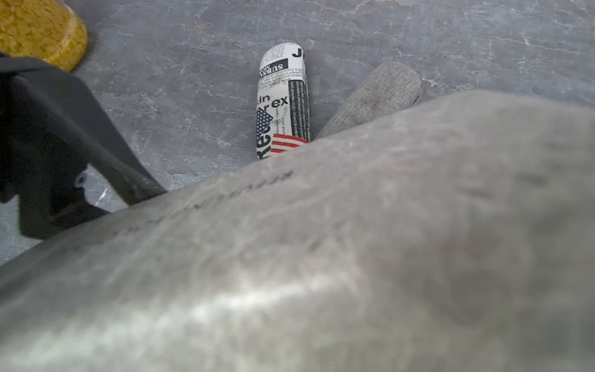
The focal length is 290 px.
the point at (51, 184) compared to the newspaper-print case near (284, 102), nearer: the point at (51, 184)
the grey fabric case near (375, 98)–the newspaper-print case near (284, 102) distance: 10.4 cm
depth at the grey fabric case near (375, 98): 30.5 cm
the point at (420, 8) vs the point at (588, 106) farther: the point at (420, 8)
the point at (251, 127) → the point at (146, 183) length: 26.5 cm
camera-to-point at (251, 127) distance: 36.7 cm
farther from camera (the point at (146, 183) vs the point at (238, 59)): the point at (238, 59)
